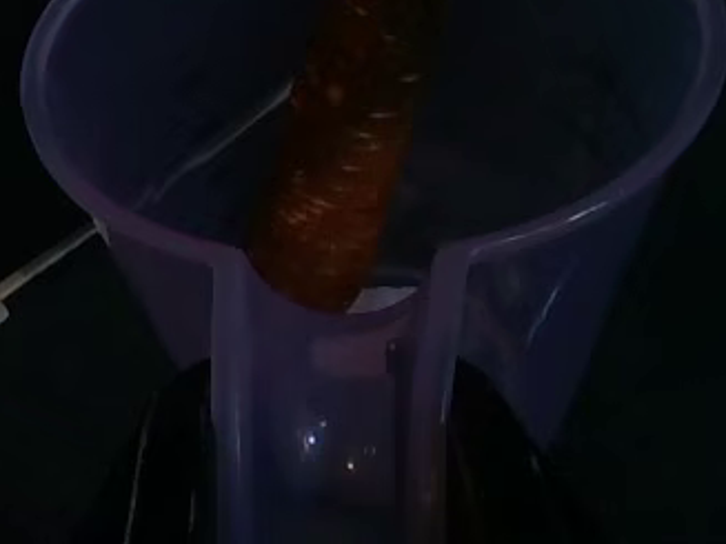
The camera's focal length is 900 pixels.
<question>Please report the distance between the lens and the point at 354,225.
A. 10 centimetres B. 15 centimetres</question>
<answer>B.</answer>
<question>What distance is the carrot at 358,103 from the camera at?
A. 7 centimetres B. 14 centimetres C. 29 centimetres</question>
<answer>B.</answer>
<question>Can you tell how much farther the camera is from the point at 622,465 than from the point at 351,61?
A. 25 centimetres B. 51 centimetres</question>
<answer>B.</answer>
<question>Work out how far the point at 442,447 is from the carrot at 358,103.
A. 3 centimetres B. 7 centimetres C. 4 centimetres D. 2 centimetres</question>
<answer>B.</answer>
<question>What's the distance from my viewpoint to the point at 442,447?
A. 2 centimetres B. 5 centimetres C. 9 centimetres</question>
<answer>C.</answer>
<question>distance from camera to the point at 696,458?
A. 65 centimetres B. 31 centimetres</question>
<answer>A.</answer>
<question>Where along the depth axis is the point at 338,249, counting from the camera?
A. 15 centimetres B. 22 centimetres C. 32 centimetres</question>
<answer>A.</answer>
